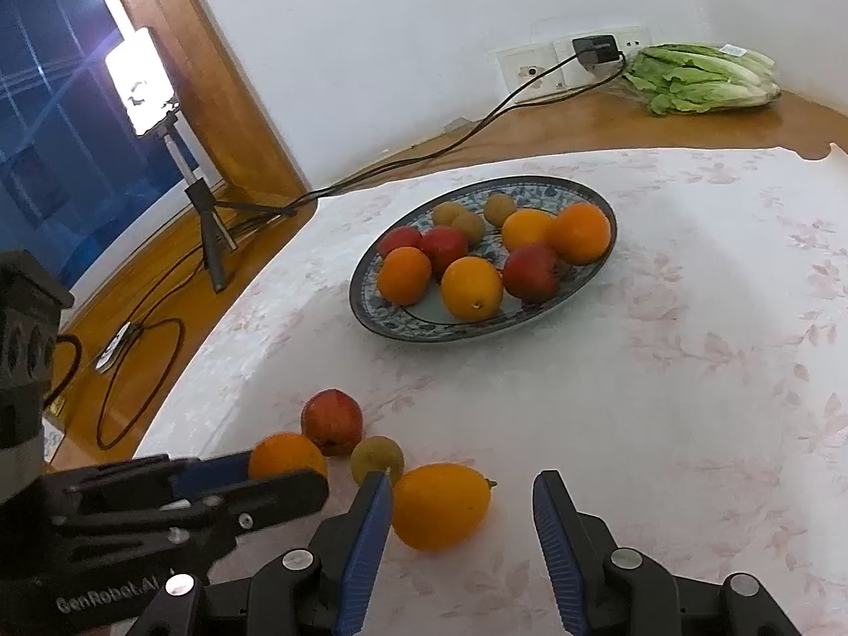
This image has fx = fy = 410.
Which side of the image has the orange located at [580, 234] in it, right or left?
right
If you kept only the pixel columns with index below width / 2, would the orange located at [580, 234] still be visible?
no
